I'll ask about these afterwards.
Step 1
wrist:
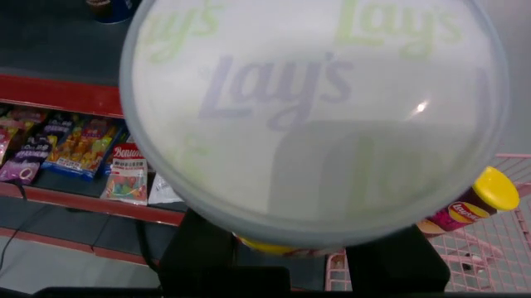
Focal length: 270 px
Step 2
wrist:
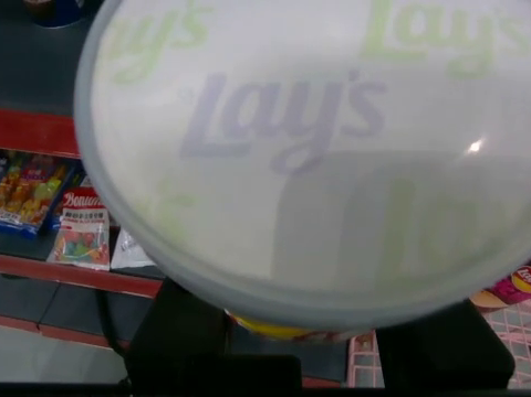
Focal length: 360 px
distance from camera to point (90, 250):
71cm
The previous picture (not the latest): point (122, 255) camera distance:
103cm
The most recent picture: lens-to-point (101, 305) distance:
105cm
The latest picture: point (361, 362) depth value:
89cm
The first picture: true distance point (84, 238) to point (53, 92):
90cm
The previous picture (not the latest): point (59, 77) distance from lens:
36cm
